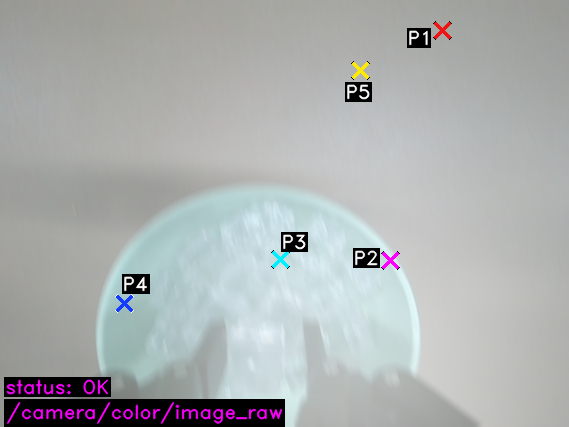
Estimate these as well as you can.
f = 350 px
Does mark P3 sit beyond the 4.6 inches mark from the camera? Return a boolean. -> True
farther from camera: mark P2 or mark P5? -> Mark P5
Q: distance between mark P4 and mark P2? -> Approx. 4.6 inches
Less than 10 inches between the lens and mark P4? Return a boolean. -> True
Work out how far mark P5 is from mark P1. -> Approx. 1.8 inches
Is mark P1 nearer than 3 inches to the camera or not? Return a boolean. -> False
